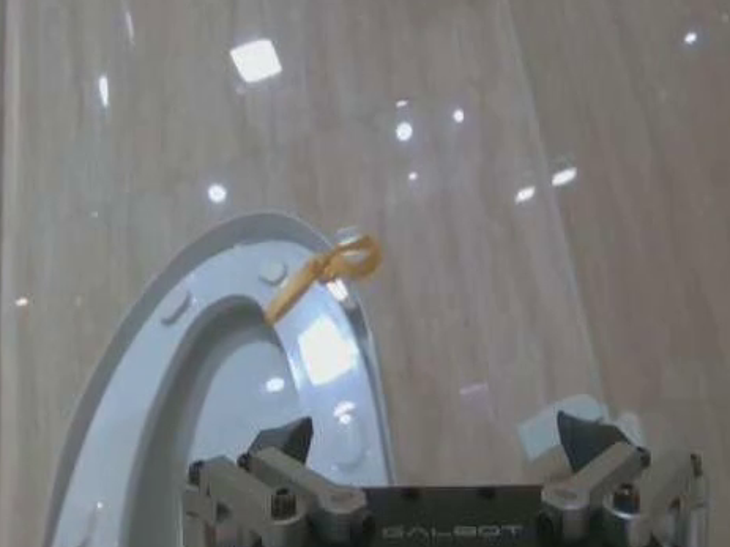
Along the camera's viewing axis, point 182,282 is 0.689m out.
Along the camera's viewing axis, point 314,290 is 0.608m out.
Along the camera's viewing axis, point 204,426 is 0.639m out.
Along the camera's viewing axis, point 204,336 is 0.659m out.
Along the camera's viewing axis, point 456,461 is 0.805m out.
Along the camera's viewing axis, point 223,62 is 1.060m out.
